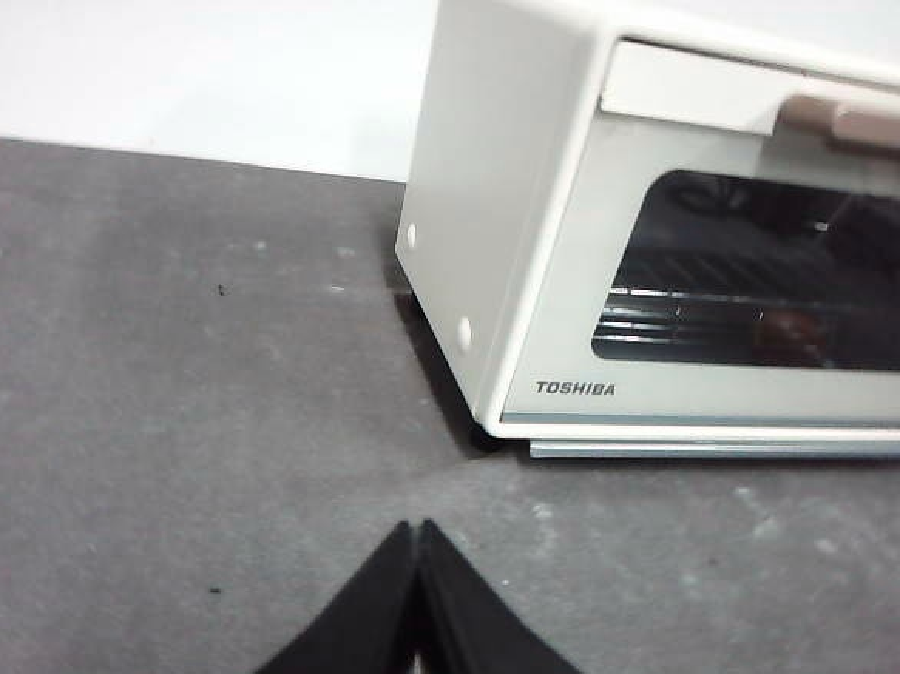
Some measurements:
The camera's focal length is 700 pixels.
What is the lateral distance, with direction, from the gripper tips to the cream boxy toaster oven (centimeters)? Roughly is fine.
5 centimetres to the right

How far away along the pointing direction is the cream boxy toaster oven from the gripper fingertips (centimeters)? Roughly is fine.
17 centimetres

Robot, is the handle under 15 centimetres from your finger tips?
nope

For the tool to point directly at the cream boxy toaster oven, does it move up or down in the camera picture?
up

